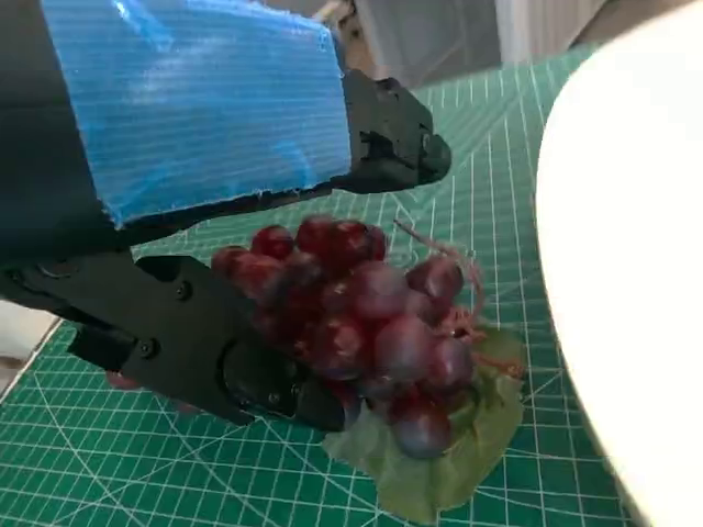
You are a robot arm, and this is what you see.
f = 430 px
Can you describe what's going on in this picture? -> A black gripper with blue tape on it is reaching around a bunch of dark red grapes with a leaf beneath them. The grapes rest on a green mat marked with white grid lines. A smooth white rounded object fills much of the right side.
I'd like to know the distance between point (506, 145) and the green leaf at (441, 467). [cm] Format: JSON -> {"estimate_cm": 16.9}
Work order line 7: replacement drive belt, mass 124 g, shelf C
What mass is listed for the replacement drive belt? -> The drive belt's listed mass is 124 g.
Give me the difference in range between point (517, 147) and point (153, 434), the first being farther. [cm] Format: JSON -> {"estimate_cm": 4.7}
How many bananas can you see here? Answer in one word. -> Zero
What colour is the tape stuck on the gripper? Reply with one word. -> Blue
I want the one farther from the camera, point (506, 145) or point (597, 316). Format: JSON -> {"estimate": "point (506, 145)"}
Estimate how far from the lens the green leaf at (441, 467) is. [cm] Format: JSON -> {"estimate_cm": 12.4}
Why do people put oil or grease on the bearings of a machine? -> Oil or grease reduces friction and wear, so the bearings turn smoothly and last longer.
